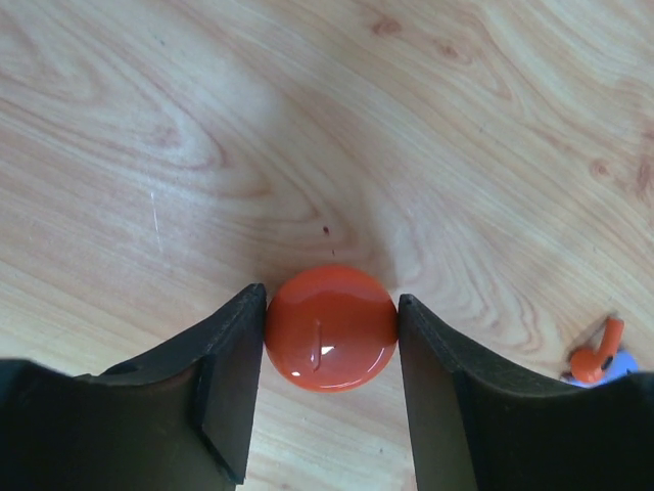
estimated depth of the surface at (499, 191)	0.149 metres
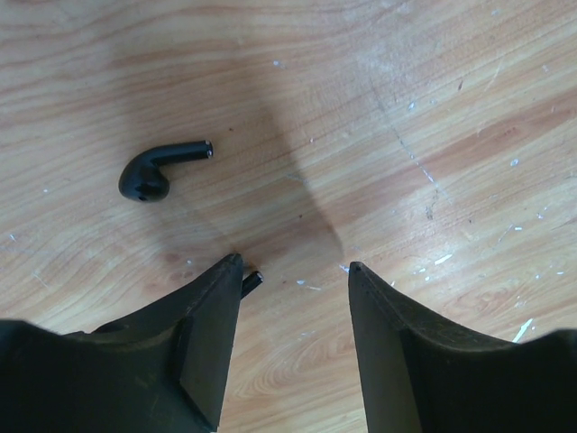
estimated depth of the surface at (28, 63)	0.096 metres
